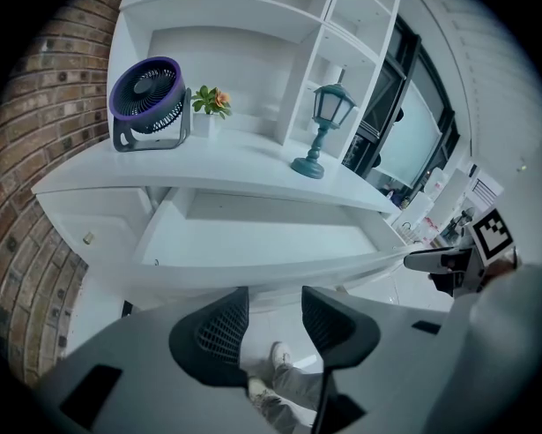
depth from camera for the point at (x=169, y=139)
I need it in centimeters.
24.5 cm
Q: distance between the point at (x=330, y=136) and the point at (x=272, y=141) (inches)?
12.9 in
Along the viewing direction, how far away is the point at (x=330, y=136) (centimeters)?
59.4 cm
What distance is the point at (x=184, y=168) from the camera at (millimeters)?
169 mm
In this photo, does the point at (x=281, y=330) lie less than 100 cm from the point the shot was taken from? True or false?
True
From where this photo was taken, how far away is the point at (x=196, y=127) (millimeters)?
322 mm
